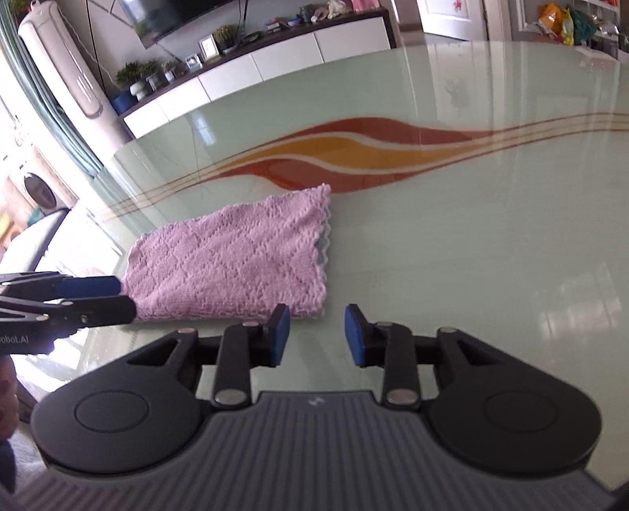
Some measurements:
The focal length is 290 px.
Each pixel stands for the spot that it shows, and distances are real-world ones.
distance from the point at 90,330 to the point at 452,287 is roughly 37.4 cm
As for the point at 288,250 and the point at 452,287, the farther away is the point at 288,250.
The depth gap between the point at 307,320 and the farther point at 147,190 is 23.1 cm.
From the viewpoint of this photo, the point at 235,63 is 148.3 cm away.
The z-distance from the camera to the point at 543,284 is 15.0 cm.
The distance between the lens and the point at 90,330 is 25.7 cm.
